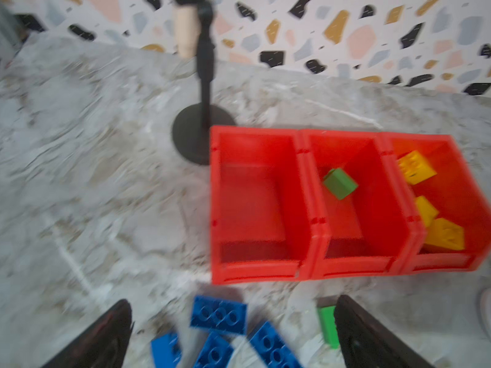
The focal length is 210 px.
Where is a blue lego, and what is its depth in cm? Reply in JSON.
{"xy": [218, 315], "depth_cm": 24.0}
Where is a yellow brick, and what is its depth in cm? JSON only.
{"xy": [415, 166], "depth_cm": 31.1}
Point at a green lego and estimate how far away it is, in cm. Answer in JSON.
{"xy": [325, 312], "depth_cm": 25.7}
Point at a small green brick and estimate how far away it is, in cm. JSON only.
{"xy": [339, 183], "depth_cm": 31.5}
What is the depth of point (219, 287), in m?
0.269
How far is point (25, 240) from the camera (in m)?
0.266
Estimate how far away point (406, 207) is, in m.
0.251
